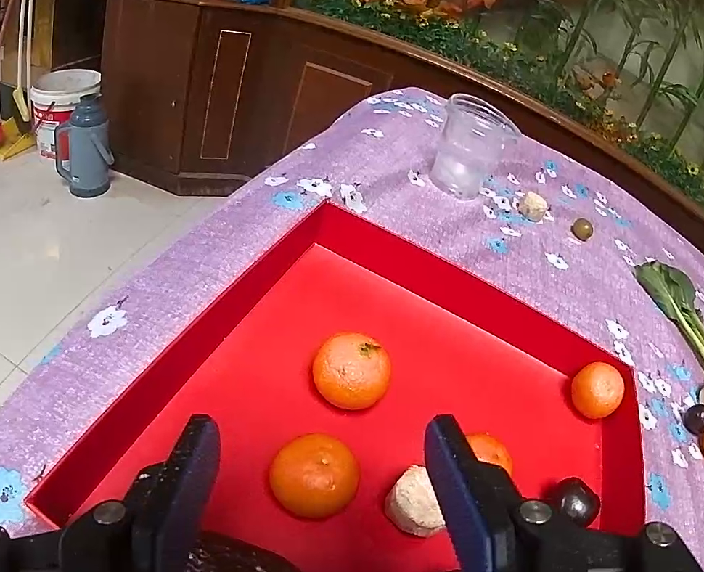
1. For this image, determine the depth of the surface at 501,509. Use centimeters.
Roughly 7.5 cm.
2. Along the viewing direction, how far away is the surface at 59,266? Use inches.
45.3 in, roughly.
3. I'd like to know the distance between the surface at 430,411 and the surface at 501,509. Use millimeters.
Estimated: 145 mm.
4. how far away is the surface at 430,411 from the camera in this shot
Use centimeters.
I'd say 21.9 cm.
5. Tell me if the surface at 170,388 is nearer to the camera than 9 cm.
No
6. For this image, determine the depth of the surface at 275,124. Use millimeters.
That's 1453 mm.
